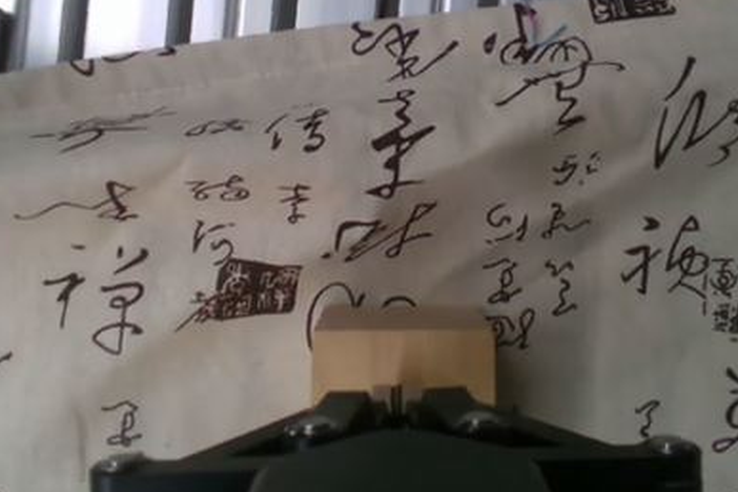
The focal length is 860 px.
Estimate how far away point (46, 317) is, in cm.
32.0
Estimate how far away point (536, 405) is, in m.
0.32
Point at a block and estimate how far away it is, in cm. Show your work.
Position in the image: (382, 346)
Edge pixels: (313, 355), (494, 355)
Size in the image = 494 − 313 = 181 px
Physical size ≈ 5.6 cm
Depth = focal length × physical size ÷ size in the image = 860 × 5.6 ÷ 181 = 26.6 cm
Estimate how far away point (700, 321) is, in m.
0.33
